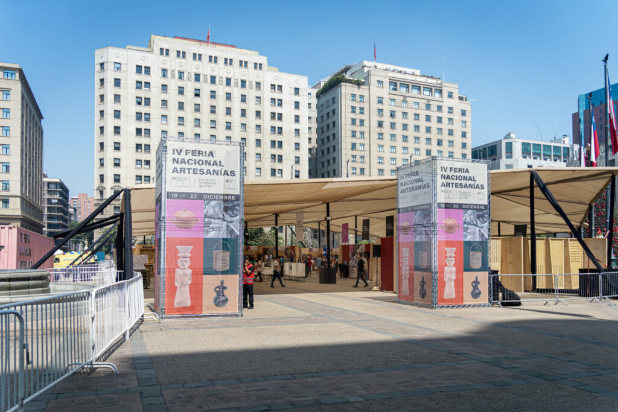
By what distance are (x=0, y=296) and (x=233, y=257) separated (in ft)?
19.6

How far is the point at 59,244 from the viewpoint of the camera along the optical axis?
1875 cm

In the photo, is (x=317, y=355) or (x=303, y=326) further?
(x=303, y=326)

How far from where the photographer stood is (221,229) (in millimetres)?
14258

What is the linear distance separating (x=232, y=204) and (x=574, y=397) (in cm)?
1001

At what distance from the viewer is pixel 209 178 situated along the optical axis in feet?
46.7

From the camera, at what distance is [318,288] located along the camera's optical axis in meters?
25.9

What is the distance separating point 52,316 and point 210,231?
787 centimetres

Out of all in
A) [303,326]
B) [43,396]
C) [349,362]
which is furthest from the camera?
[303,326]

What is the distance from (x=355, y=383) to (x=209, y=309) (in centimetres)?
785

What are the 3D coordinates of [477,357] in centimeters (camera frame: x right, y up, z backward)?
(282, -254, -870)

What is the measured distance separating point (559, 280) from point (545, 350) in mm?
15494

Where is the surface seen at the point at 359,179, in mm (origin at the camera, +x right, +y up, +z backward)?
(1936, 1008, -19672)

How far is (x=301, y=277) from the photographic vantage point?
35.3 meters

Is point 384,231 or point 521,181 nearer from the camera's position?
point 521,181

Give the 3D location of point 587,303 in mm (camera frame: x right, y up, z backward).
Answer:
(9885, -3449, -18391)

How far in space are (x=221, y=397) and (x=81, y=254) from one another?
82.0ft

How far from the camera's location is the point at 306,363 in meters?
8.13

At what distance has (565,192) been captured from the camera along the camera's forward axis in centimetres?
2475

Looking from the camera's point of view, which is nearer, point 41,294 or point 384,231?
point 41,294

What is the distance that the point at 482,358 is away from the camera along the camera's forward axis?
8.65 meters

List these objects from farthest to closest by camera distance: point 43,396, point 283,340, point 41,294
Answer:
point 41,294 > point 283,340 > point 43,396

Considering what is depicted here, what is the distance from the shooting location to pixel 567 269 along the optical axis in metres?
24.3
